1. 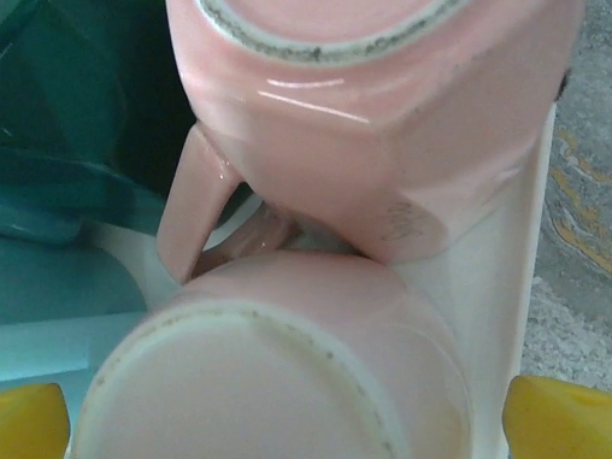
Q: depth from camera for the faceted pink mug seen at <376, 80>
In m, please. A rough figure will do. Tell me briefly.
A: 0.06 metres.
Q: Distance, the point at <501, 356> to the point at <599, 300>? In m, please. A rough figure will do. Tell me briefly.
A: That's roughly 0.04 metres.
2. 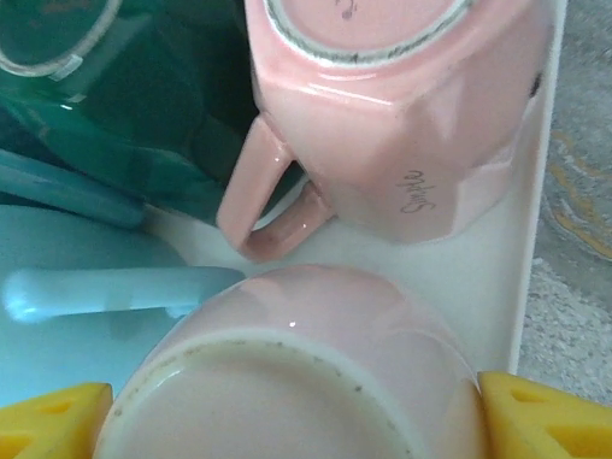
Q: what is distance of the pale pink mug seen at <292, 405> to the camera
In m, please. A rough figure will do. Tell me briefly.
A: Maybe 0.06 metres.
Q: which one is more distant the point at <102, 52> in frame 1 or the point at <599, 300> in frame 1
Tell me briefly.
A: Farther: the point at <599, 300> in frame 1
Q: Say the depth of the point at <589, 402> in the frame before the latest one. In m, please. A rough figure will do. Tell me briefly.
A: Looks like 0.08 metres.
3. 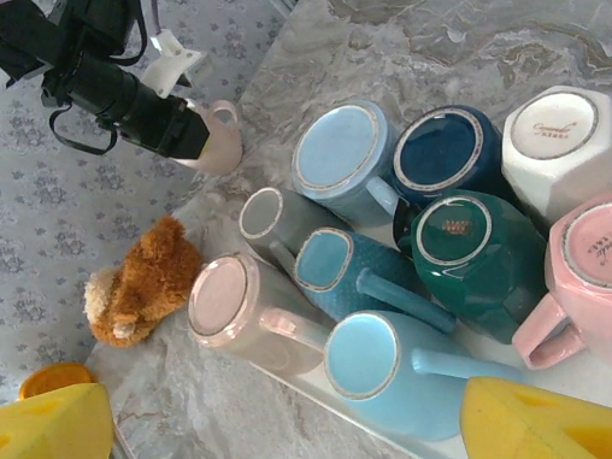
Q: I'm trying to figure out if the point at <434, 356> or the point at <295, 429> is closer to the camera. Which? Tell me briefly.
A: Pretty sure it's the point at <434, 356>.
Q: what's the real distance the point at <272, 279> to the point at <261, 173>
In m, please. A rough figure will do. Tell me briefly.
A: 0.27 metres
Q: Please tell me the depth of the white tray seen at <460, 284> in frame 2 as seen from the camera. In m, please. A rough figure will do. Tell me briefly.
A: Approximately 0.19 metres.
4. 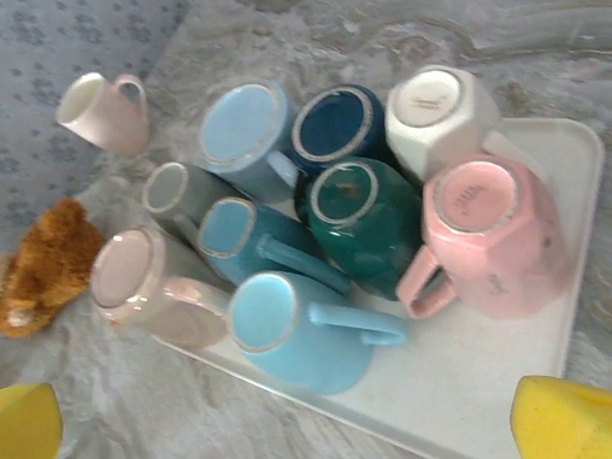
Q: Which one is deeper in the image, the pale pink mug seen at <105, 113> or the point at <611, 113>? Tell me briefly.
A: The pale pink mug seen at <105, 113>, I'd say.
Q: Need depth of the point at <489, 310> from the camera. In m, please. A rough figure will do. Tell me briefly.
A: Around 0.33 metres.
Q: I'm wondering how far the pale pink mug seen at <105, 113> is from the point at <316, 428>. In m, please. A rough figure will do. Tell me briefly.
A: approx 0.45 metres
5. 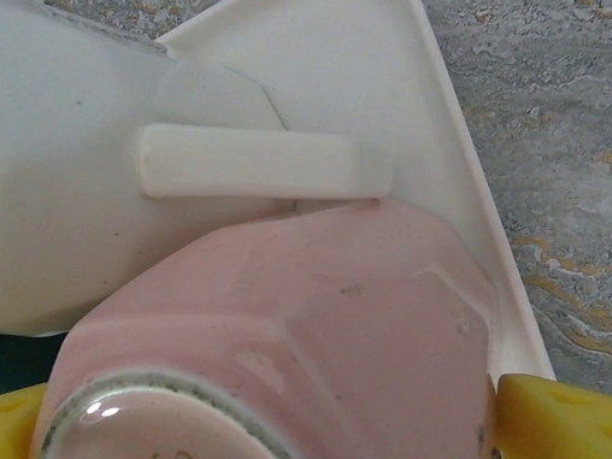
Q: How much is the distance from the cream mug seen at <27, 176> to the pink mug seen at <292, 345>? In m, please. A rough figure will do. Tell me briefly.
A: Around 0.05 metres, point to point.
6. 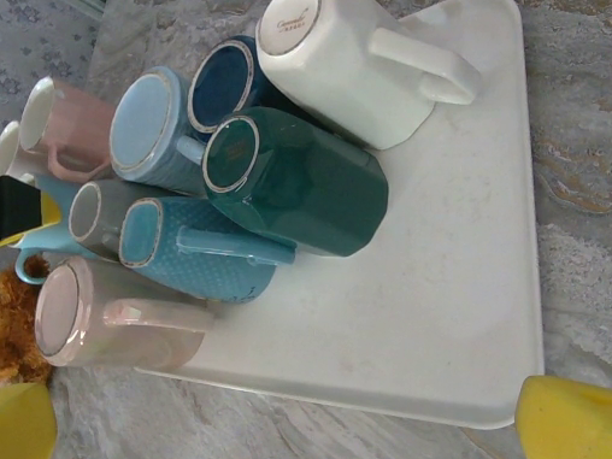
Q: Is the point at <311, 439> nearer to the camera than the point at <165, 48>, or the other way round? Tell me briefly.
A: The point at <311, 439> is in front.
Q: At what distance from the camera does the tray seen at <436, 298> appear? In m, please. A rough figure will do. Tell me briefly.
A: Around 0.29 metres.
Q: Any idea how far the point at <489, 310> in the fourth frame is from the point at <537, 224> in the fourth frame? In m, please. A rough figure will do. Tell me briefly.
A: 0.09 metres
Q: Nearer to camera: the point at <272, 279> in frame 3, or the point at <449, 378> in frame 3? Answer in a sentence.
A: It looks like the point at <449, 378> in frame 3 is nearer.
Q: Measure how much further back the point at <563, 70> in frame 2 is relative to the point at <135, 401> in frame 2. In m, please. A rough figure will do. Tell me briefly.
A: The point at <563, 70> in frame 2 sits 0.12 metres further back.
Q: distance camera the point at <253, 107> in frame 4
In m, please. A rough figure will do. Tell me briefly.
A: Looks like 0.44 metres.
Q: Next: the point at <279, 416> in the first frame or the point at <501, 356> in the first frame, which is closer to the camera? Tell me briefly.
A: Closer: the point at <279, 416> in the first frame
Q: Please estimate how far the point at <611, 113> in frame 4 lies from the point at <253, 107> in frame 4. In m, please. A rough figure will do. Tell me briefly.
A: roughly 0.29 metres
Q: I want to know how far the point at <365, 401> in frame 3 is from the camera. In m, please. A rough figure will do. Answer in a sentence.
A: The camera is 0.29 metres from the point at <365, 401> in frame 3.
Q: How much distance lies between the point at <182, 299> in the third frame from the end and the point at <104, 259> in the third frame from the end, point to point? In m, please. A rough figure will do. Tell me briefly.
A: Approximately 0.09 metres.
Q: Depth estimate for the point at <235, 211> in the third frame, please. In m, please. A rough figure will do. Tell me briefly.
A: Close to 0.63 metres.
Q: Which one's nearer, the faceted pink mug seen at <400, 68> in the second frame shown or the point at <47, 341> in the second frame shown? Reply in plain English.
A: The faceted pink mug seen at <400, 68> in the second frame shown, it seems.
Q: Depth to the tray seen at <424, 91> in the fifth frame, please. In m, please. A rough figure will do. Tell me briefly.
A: Approximately 0.15 metres.
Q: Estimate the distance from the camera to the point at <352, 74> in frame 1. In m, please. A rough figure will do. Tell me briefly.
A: The depth is 0.06 metres.
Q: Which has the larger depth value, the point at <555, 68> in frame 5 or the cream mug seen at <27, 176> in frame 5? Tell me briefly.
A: The point at <555, 68> in frame 5, I'd say.
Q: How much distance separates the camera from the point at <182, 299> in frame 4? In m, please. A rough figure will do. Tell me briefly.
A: Around 0.37 metres.
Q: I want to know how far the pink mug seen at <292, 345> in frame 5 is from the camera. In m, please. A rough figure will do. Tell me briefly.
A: 0.06 metres or so.
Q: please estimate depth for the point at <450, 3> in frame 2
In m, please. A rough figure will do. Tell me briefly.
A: Depth: 0.09 metres.
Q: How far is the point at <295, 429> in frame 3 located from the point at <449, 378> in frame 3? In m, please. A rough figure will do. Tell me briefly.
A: Best guess: 0.19 metres.
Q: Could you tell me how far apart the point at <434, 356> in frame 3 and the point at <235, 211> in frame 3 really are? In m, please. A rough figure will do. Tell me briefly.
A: I'd say 0.39 metres.
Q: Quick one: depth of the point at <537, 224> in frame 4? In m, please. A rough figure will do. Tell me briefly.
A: It's roughly 0.26 metres from the lens.
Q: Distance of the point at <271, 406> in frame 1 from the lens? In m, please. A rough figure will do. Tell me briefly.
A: Somewhere near 0.07 metres.
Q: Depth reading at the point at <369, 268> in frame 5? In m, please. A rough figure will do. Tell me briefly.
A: I'd say 0.08 metres.
